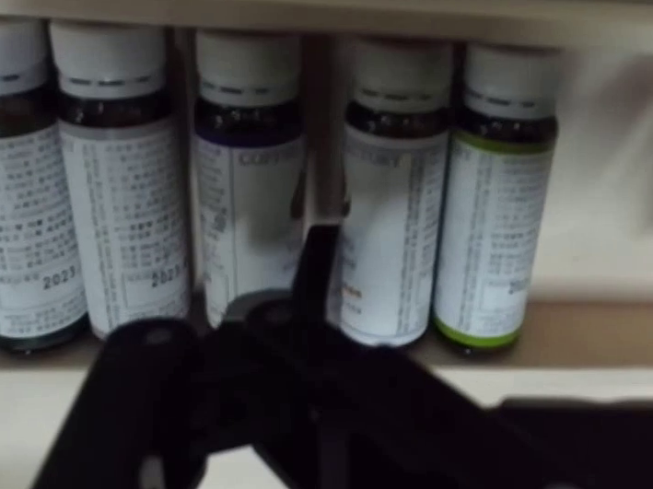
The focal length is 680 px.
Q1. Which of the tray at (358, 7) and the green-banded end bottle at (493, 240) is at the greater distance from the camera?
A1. My answer is the green-banded end bottle.

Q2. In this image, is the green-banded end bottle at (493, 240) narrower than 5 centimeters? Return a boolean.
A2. True

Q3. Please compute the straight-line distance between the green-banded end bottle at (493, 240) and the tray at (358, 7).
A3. About 6.2 centimeters.

